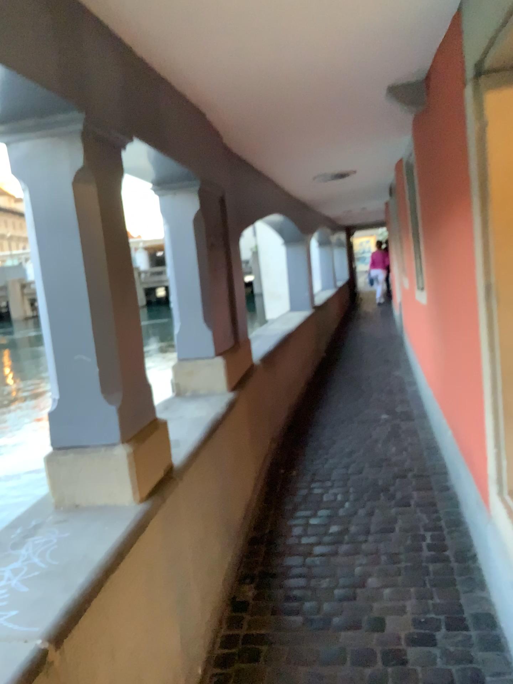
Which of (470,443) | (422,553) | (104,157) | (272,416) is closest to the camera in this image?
(104,157)

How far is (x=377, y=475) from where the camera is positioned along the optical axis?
3.47 m

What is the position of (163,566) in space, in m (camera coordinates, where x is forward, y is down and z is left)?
(1.74, 0.70, 0.28)

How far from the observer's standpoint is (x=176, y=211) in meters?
2.94

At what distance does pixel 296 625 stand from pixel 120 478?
97cm

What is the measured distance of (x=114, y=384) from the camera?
5.70 ft

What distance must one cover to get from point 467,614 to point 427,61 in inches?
85.0

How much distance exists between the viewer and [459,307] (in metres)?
2.33

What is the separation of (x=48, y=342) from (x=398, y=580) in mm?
1683

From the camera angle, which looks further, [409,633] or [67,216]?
[409,633]

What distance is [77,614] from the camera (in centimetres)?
123

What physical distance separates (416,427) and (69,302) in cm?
320

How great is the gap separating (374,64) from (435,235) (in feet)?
2.67

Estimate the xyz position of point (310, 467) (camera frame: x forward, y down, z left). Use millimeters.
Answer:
(3758, 869, -357)

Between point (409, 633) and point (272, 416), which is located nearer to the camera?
point (409, 633)

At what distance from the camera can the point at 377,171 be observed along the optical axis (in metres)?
4.75

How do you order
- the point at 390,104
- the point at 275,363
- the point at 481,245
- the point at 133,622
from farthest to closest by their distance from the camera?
the point at 275,363
the point at 390,104
the point at 481,245
the point at 133,622

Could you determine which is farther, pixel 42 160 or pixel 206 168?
pixel 206 168

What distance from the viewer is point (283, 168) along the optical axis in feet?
14.6

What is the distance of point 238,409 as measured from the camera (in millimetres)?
3121

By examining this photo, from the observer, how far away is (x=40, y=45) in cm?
134

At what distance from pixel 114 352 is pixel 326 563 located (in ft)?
4.79

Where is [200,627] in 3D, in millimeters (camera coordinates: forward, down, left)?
(2043, 1042, 195)
